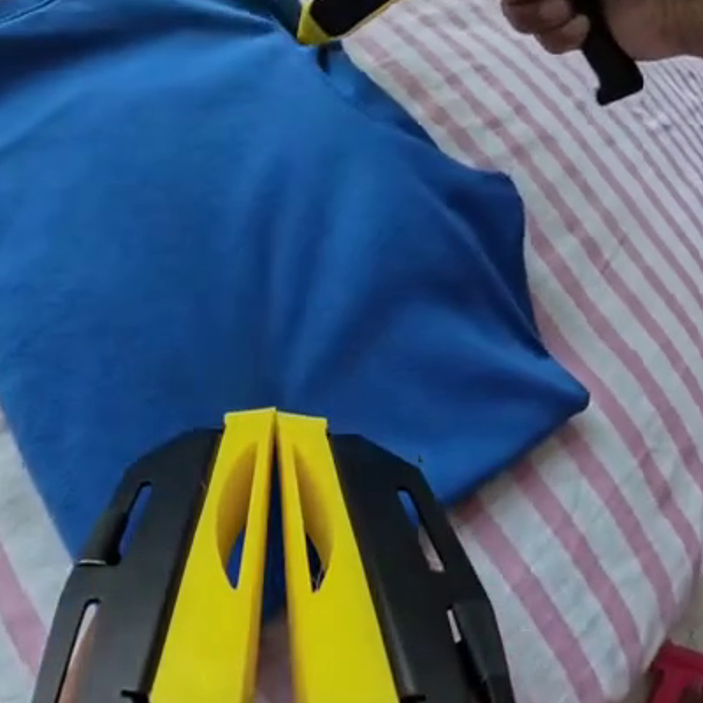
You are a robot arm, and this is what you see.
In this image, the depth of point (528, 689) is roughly 19.5 cm.
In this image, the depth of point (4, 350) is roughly 17.4 cm.
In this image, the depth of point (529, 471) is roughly 24.5 cm.
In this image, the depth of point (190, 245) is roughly 21.6 cm.
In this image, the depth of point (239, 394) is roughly 20.2 cm.
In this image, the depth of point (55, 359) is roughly 18.1 cm.
